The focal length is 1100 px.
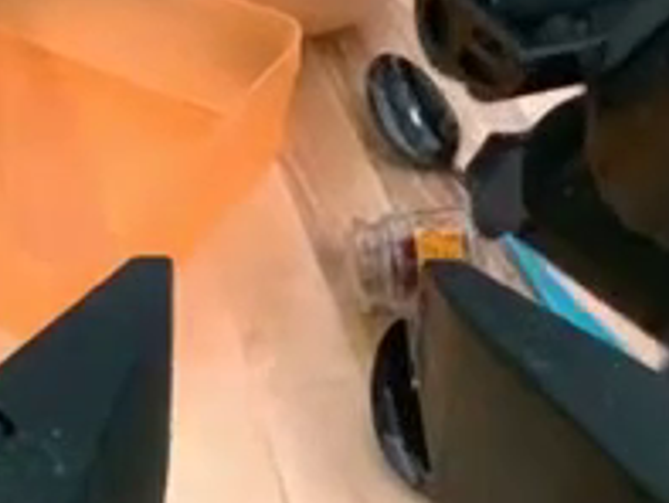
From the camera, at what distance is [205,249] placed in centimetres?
50.0

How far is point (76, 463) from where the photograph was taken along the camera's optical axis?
66mm

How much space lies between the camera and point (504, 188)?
367 mm

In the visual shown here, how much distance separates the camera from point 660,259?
330 mm

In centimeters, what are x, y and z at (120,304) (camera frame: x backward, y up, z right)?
(-9.3, -0.4, -1.8)

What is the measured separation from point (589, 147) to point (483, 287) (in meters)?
0.219

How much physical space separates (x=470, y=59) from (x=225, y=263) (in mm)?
184

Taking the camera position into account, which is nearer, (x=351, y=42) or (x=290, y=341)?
(x=290, y=341)

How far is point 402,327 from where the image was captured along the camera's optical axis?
0.447 m

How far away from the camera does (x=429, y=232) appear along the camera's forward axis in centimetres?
46.1

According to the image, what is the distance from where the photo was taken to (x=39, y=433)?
0.227ft

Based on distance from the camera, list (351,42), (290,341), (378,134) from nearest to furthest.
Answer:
1. (290,341)
2. (378,134)
3. (351,42)

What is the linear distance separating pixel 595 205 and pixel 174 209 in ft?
0.605

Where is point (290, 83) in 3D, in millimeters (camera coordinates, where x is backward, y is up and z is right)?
(-515, 79, -21)

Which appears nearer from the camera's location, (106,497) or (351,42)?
(106,497)

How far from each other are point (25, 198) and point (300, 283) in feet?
0.458

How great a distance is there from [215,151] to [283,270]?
2.53 inches

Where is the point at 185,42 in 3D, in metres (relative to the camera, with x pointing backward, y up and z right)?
(-0.554, 0.107, -0.077)

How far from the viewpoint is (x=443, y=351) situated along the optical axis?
10.1 cm

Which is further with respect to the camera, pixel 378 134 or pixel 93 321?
pixel 378 134

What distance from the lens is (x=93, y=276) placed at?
1.382 ft

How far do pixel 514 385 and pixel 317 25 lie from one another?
0.512 m

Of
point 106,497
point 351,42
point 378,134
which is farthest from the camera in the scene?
point 351,42
